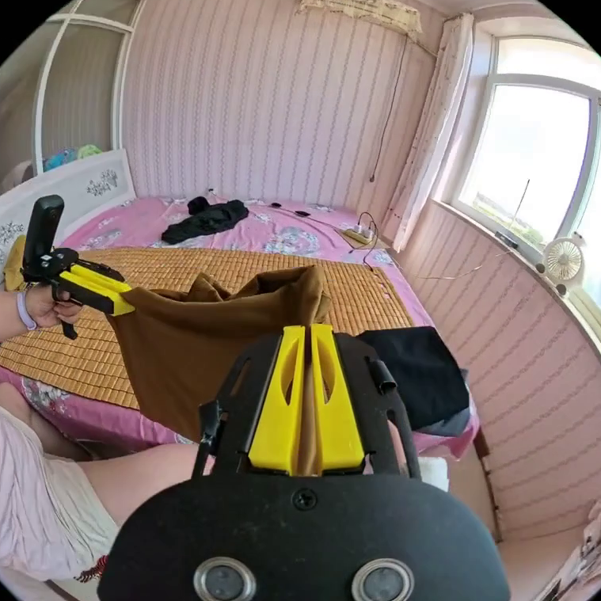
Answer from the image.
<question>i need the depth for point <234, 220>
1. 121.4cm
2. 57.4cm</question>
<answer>1</answer>
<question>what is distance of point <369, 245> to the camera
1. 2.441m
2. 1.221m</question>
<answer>2</answer>
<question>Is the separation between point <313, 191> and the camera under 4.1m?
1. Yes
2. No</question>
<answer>1</answer>
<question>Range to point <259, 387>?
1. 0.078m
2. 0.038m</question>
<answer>1</answer>
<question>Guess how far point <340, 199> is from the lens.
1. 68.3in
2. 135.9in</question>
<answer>1</answer>
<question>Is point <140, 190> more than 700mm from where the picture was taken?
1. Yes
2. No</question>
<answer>1</answer>
